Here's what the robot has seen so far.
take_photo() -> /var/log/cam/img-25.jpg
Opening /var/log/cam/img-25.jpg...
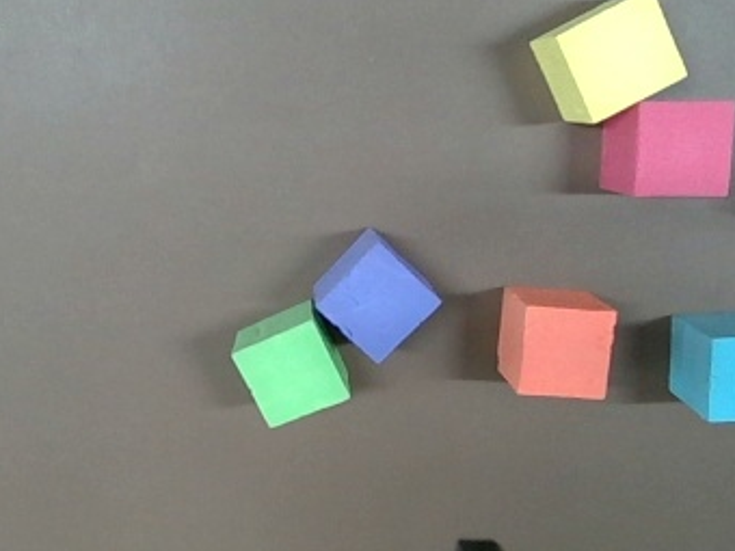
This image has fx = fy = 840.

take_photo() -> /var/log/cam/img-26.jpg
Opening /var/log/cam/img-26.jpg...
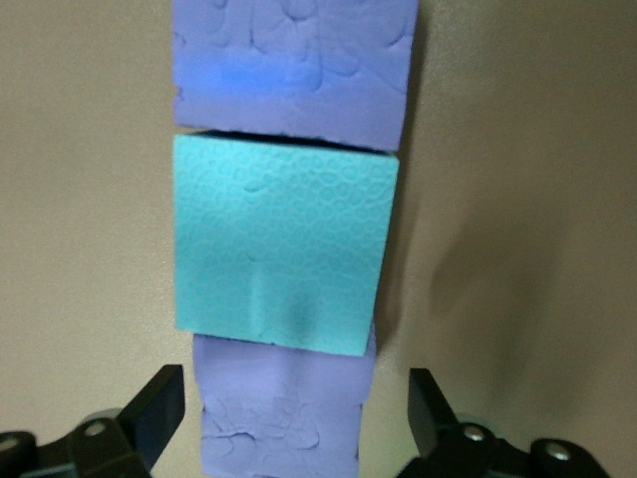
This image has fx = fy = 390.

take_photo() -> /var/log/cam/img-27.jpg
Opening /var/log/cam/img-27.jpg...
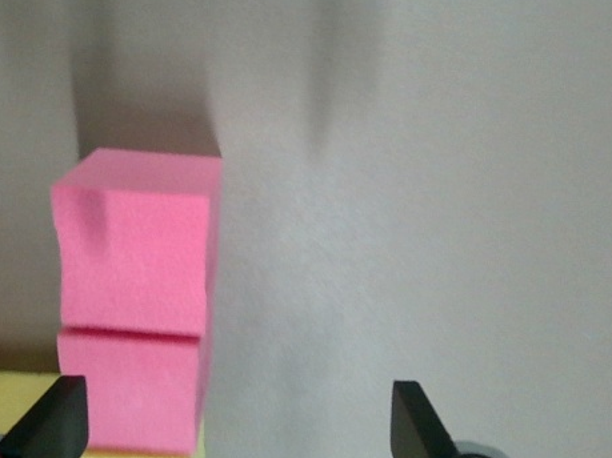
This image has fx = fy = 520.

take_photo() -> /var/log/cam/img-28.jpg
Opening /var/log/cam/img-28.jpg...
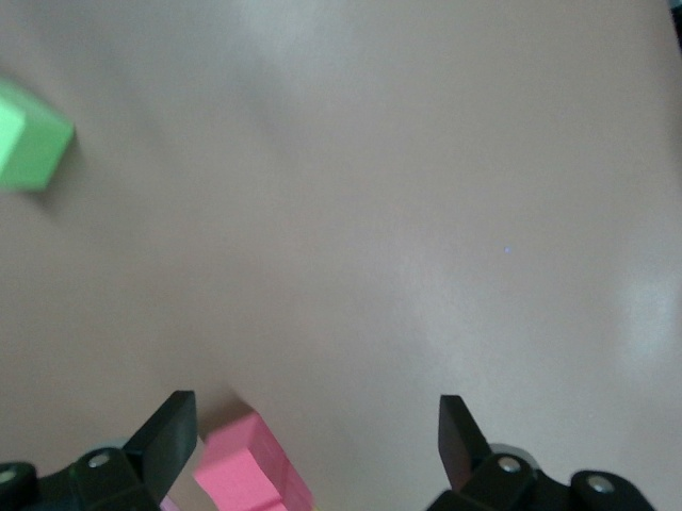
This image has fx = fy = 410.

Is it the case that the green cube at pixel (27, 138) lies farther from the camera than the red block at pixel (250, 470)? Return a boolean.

false

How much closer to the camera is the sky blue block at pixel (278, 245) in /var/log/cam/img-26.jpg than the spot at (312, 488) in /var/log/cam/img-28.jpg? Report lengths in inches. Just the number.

13.6

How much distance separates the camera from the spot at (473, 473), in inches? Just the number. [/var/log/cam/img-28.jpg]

4.1

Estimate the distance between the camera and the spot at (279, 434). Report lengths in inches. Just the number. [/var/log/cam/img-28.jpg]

17.2

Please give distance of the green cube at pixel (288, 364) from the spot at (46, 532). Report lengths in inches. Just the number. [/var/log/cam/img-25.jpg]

10.0

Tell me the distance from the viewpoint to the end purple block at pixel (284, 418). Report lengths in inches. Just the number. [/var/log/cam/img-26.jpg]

5.2

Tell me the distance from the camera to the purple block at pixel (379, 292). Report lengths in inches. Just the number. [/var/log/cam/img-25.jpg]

21.8

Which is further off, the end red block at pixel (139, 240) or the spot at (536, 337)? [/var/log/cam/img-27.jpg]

spot at (536, 337)

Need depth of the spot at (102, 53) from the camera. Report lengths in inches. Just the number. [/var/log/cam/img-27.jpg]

8.6

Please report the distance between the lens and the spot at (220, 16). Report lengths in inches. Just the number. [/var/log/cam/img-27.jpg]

8.5

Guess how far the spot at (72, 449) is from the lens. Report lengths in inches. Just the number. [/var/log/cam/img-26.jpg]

3.8

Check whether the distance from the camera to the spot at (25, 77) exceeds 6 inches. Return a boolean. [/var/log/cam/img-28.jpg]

true

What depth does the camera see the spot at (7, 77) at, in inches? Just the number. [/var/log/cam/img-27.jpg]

8.6

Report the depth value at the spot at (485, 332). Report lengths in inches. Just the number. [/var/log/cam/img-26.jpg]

7.2

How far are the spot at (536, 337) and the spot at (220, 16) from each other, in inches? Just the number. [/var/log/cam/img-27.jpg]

9.2

